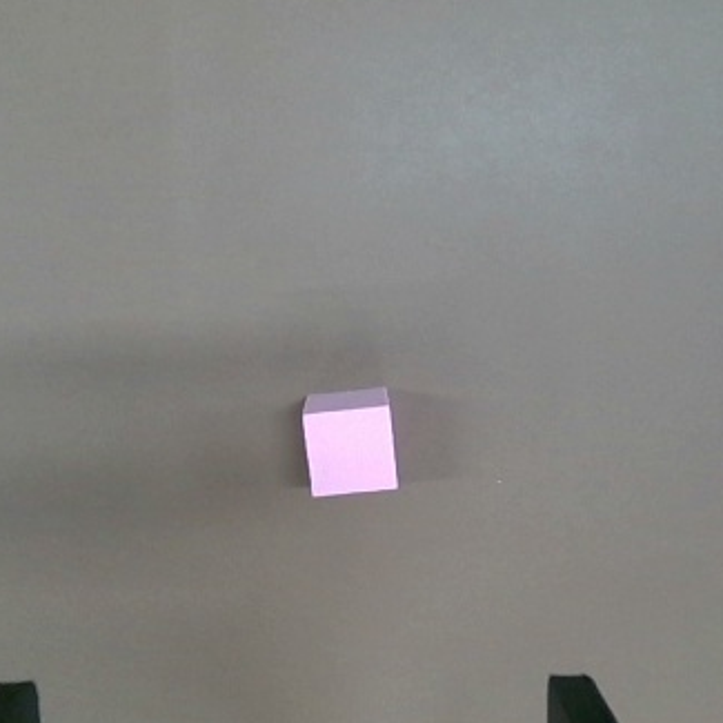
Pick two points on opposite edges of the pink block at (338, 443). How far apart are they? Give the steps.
Real size ≈ 5.8 cm
Opposite edges: (308, 447), (392, 438)
Apparent size = sqrt((392 - 308)^2 + (447 - 438)^2) = 84 px
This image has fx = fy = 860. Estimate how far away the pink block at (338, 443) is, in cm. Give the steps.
Depth = focal length * real size / apparent size = 860 * 5.8 / 84 = 59.4 cm
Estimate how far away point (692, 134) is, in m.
0.604
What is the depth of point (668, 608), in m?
0.675
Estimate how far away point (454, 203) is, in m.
0.618
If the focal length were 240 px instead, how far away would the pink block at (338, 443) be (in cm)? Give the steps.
Depth = focal length * real size / apparent size = 240 * 5.8 / 84 = 16.6 cm
